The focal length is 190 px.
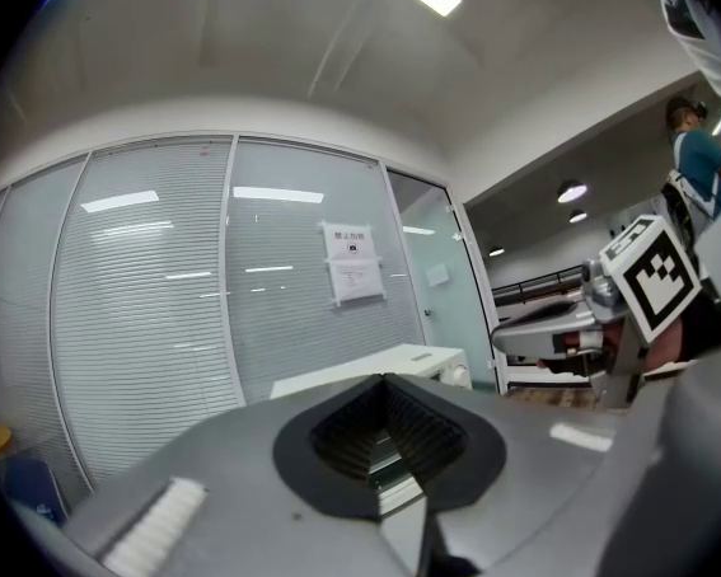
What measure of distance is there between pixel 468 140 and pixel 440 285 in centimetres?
171.5

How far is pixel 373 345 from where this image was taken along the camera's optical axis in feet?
3.373

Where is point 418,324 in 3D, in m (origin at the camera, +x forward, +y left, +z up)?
(1.201, -0.380, -0.239)

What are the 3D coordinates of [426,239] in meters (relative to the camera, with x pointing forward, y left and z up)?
(1.595, -0.582, 0.434)

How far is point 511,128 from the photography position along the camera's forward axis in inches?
46.55

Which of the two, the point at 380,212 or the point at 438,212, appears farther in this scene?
the point at 438,212

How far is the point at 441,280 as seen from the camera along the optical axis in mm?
1972

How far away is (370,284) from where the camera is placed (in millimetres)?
1093

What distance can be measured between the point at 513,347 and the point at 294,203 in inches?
44.53

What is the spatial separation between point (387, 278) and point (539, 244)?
6.043 m

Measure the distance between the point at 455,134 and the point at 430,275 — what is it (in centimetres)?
176.8

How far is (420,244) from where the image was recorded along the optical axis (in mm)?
1537

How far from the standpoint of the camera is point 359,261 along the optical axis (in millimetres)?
1090

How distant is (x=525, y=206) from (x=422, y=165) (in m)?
4.475

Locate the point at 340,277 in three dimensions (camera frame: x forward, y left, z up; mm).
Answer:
(1019, 109, 58)

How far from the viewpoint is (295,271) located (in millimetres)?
930

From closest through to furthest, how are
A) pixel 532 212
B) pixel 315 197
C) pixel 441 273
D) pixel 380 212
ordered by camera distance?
pixel 315 197 → pixel 380 212 → pixel 441 273 → pixel 532 212

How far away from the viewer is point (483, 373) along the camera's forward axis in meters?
1.603

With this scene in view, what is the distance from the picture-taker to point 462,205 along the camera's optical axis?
181.7 cm

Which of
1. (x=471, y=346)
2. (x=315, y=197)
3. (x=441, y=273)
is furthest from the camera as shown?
(x=441, y=273)

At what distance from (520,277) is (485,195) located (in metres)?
4.976

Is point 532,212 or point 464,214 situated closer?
point 464,214

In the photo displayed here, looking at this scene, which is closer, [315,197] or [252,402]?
[252,402]
